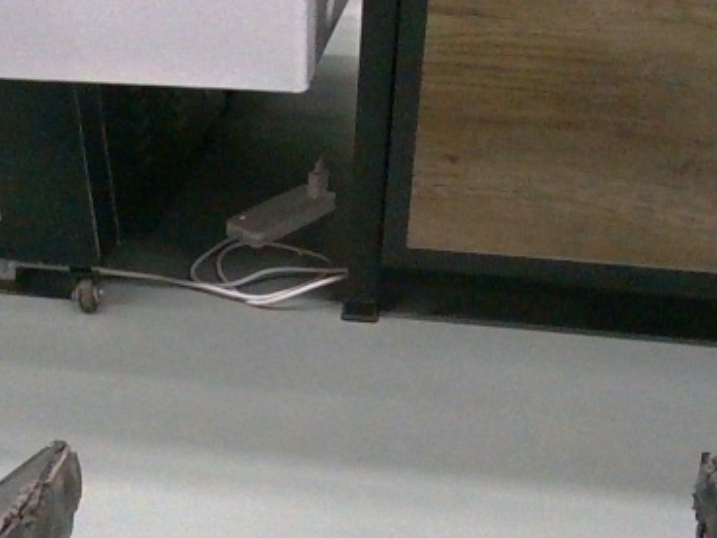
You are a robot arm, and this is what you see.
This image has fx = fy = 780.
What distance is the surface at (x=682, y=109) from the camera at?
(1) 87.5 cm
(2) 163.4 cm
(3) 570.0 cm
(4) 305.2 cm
(1) 87.5 cm
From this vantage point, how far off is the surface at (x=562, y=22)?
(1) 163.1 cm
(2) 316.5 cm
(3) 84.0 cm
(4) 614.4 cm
(3) 84.0 cm
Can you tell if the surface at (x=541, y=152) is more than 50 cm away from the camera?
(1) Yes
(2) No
(1) Yes
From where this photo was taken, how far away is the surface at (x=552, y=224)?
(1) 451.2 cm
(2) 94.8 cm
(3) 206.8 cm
(2) 94.8 cm
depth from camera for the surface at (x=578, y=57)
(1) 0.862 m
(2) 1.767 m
(1) 0.862 m
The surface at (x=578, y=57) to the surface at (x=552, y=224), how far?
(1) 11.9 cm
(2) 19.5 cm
(2) 19.5 cm
